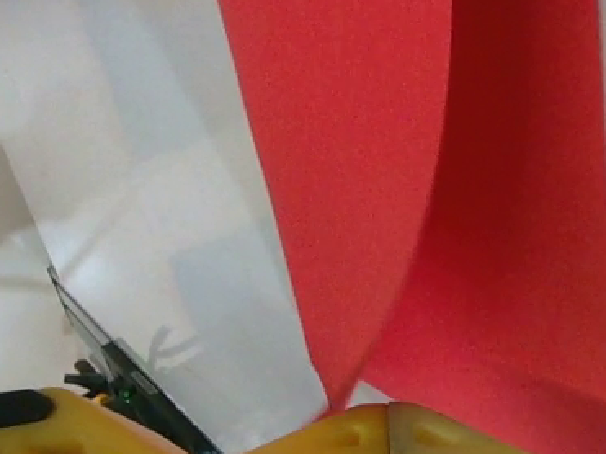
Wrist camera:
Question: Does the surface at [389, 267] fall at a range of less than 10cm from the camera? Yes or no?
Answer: no

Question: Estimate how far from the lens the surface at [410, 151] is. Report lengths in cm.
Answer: roughly 11.5cm

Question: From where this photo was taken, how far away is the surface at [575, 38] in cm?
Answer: roughly 7.8cm

